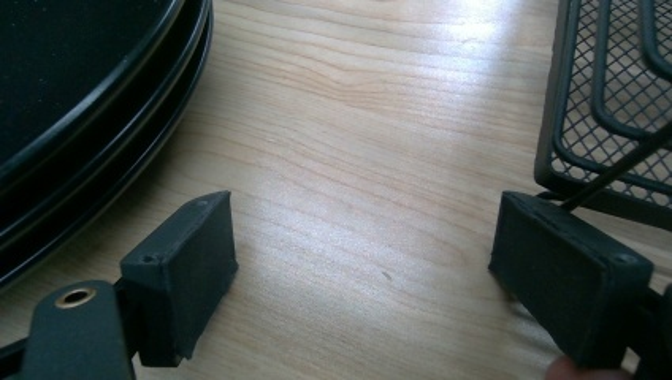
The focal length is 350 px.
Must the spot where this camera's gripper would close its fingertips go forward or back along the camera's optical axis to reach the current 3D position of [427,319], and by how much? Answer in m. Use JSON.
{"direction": "back", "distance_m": 0.018}

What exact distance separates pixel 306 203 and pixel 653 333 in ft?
0.281

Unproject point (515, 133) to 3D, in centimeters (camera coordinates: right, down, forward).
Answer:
(6.7, -2.1, 12.7)

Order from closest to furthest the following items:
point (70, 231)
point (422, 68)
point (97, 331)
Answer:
point (97, 331)
point (70, 231)
point (422, 68)

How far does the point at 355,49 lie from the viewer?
5.97 inches

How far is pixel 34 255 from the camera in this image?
7.9 centimetres

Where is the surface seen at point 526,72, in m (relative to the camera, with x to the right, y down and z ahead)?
(0.081, -0.050, 0.144)

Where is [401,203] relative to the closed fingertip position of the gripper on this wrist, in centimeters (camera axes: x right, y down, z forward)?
(1.3, -0.2, 0.0)

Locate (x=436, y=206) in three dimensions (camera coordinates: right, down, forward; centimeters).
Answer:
(3.3, 0.6, 11.2)

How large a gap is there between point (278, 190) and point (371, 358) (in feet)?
0.191

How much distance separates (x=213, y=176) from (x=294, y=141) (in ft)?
0.101

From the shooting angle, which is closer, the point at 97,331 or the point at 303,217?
the point at 97,331

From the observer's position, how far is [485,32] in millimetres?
158

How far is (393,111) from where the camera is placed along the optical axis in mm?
133

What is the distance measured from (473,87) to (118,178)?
12.9 cm

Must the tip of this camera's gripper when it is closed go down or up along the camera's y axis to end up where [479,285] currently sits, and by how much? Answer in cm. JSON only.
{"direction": "down", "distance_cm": 2.1}

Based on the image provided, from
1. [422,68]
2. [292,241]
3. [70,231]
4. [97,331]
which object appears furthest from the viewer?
[422,68]

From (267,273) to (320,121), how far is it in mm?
60

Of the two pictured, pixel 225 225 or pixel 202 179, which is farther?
pixel 202 179

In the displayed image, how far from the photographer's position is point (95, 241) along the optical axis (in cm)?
10.6

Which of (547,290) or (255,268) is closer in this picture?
(547,290)

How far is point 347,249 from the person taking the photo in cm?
10.5

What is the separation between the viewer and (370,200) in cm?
11.4

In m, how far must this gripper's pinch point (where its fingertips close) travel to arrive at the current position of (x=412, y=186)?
0.020

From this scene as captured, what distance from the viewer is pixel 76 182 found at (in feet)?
0.250

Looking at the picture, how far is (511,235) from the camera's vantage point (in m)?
0.080
